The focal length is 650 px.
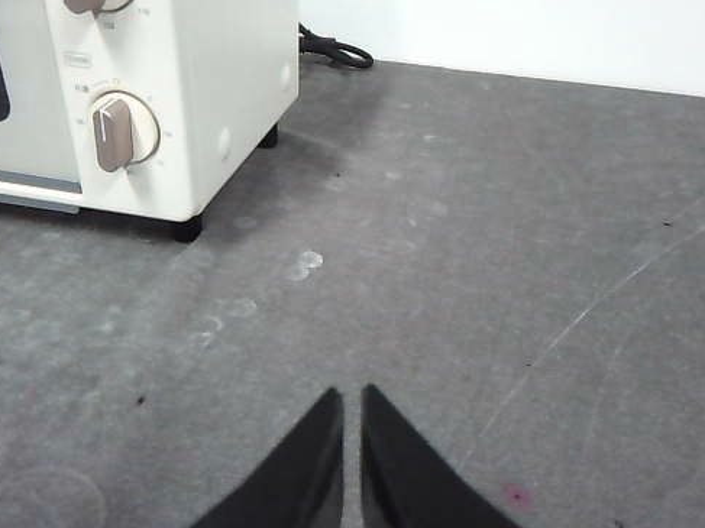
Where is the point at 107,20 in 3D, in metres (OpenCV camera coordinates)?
(-0.111, -0.110, 0.294)

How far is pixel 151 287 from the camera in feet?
1.131

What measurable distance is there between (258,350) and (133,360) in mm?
56

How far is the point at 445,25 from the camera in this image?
26.47 inches

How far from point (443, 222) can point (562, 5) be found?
34.7cm

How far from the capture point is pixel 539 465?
10.37 inches

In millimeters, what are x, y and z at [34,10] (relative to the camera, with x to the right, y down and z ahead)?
(-148, -118, 302)

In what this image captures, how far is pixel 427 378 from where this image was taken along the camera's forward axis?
11.83 inches

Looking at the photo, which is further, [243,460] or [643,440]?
[643,440]

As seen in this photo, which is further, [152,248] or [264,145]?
[264,145]

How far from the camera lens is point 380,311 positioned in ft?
1.116

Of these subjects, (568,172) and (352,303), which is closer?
(352,303)

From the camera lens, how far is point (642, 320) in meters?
0.347

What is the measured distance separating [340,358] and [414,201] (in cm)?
16.7

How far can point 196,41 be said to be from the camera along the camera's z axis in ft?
1.025

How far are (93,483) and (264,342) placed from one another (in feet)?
0.324

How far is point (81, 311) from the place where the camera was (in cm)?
32.6
